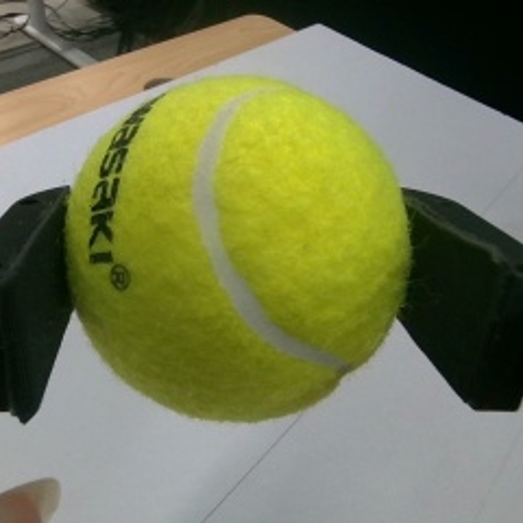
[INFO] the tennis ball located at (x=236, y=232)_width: 0.064 m.
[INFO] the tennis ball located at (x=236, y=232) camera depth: 0.074 m.
